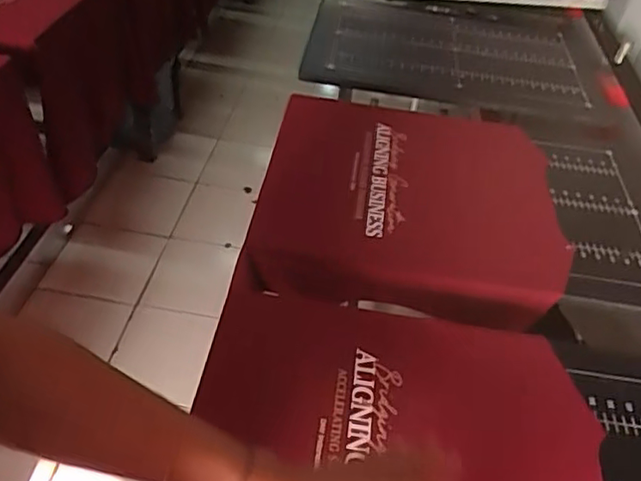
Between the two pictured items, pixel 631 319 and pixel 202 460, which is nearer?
pixel 202 460

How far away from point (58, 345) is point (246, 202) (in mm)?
2170

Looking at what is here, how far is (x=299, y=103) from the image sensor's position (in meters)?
1.062

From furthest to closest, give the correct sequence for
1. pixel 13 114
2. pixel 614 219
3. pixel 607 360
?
pixel 13 114
pixel 614 219
pixel 607 360

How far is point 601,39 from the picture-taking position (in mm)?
1598

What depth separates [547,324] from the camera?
798 millimetres

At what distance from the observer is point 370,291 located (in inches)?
32.87

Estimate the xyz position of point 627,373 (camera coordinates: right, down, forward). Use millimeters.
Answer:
(353, 153, 691)

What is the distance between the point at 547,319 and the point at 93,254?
178.0 centimetres

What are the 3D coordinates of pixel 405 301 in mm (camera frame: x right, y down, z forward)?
(119, 85, 833)

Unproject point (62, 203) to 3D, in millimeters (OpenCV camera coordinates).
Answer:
(-619, -88, 1442)

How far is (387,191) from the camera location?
0.932m

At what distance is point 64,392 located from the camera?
0.424 m

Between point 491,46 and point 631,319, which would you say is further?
point 491,46

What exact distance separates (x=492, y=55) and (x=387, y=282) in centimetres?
78.1

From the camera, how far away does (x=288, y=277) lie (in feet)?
2.703

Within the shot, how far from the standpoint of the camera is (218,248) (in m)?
2.233

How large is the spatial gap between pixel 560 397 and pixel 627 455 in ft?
0.273

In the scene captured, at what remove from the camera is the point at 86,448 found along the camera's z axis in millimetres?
432

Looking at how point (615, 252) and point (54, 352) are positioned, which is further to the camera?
point (615, 252)

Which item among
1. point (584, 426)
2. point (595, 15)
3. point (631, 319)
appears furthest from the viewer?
point (595, 15)

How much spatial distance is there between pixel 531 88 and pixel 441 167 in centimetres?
33.4

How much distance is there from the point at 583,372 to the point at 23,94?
1.197 m
